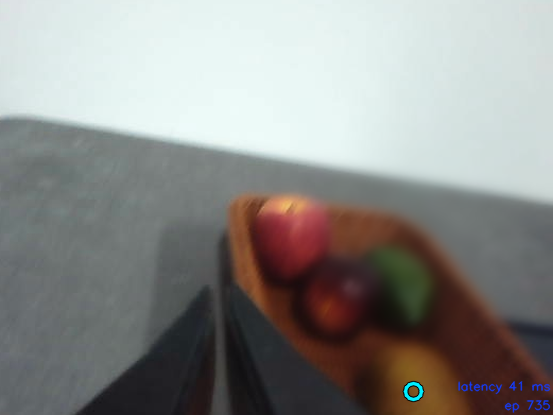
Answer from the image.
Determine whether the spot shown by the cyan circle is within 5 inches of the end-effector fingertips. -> no
